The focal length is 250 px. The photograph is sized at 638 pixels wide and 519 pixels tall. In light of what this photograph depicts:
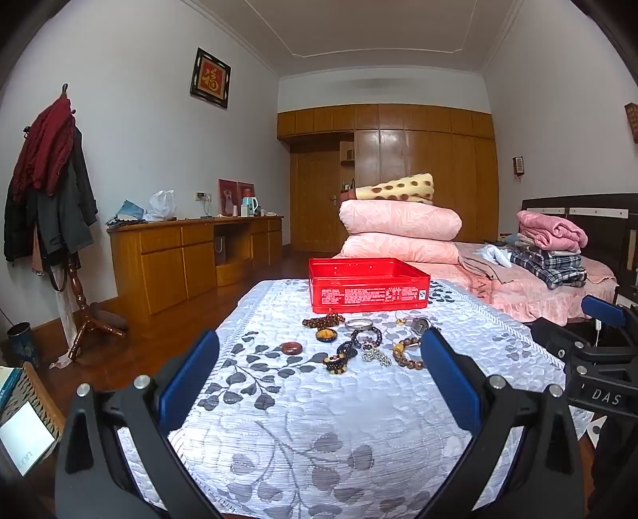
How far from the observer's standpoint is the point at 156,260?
1.370 m

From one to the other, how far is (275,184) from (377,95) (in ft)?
7.557

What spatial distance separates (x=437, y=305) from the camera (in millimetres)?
494

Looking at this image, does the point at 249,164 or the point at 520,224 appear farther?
the point at 249,164

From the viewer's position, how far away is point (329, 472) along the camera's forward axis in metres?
0.141

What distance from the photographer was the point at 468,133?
2.949 m

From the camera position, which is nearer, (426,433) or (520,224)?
(426,433)

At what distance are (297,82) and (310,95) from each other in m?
0.434

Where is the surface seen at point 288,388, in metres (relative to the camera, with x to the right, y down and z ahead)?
(-0.036, 0.139, 0.245)

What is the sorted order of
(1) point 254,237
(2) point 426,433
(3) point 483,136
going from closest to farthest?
1. (2) point 426,433
2. (1) point 254,237
3. (3) point 483,136

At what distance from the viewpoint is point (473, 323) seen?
388 millimetres

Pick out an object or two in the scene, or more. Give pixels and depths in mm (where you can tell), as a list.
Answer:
- red ring [290, 348]
- silver bangle [359, 324]
- white leaf-patterned cloth [319, 431]: 183 mm
- amber pendant [326, 334]: 366 mm
- wooden sideboard [191, 260]: 1701 mm
- red open box [369, 286]: 459 mm

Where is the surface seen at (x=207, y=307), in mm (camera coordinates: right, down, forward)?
(-833, 327, 1644)

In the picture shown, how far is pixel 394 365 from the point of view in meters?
0.289

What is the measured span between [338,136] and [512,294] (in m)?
3.708

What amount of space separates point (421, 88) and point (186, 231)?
13.051 feet

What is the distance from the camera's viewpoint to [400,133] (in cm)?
327.5

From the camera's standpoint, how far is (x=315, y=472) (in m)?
0.141
